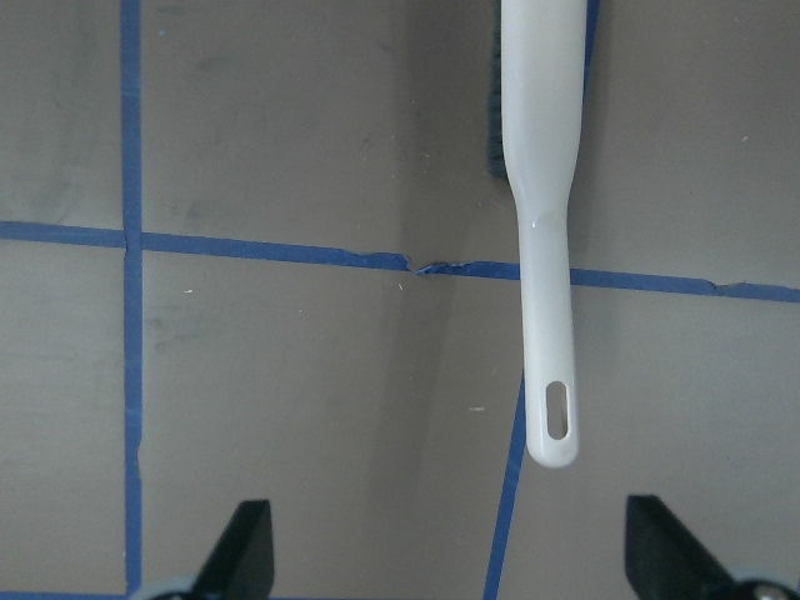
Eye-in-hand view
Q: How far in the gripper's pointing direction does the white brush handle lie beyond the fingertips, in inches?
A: 4.5 inches
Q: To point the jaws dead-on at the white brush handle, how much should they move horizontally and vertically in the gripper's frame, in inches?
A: 2.0 inches right, 6.7 inches up
